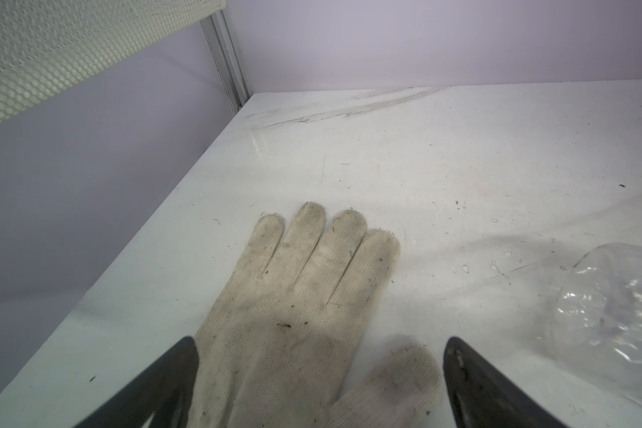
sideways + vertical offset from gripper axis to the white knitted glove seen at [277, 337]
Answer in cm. Move the gripper 2.7 cm left and 4.7 cm down.
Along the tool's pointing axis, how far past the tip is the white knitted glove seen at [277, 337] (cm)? About 4.3 cm, forward only.
